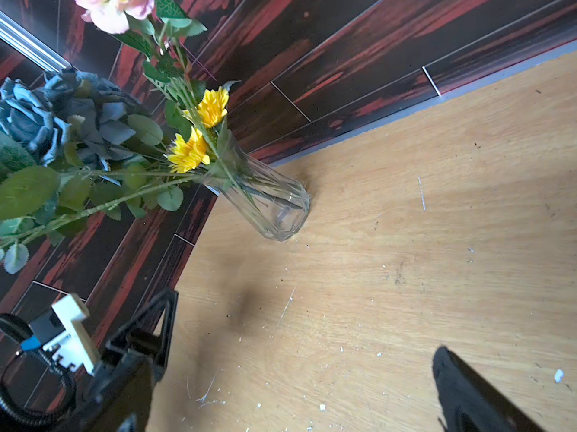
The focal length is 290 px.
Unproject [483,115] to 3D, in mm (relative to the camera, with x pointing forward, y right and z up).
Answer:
(350, 238, 115)

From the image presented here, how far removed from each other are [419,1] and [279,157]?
39.9 cm

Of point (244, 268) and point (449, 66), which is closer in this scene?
point (449, 66)

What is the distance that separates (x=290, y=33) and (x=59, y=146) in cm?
33.7

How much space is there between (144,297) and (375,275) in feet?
2.15

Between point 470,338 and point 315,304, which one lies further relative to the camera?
point 315,304

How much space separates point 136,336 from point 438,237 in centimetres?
34.5

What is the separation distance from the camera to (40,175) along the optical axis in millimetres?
291

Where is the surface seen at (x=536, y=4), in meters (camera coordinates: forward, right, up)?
(0.316, 0.277, 0.221)

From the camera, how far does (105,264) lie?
28.46 inches

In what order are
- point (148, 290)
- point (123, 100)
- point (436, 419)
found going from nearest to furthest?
point (436, 419), point (123, 100), point (148, 290)

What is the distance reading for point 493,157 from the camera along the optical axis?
12.43 inches

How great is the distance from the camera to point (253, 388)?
1.309ft

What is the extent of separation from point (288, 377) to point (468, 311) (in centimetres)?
22.0

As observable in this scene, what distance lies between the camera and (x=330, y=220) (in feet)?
1.49

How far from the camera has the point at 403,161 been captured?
40.7cm

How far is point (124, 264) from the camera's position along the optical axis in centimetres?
75.0

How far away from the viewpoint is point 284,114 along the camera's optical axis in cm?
56.9

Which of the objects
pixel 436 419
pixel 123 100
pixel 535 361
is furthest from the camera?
pixel 123 100

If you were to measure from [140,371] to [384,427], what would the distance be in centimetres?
25.7

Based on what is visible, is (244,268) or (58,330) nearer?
(58,330)

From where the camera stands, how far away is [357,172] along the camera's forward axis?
46.6cm

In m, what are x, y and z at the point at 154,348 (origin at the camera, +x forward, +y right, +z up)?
(0.327, -0.149, -0.136)
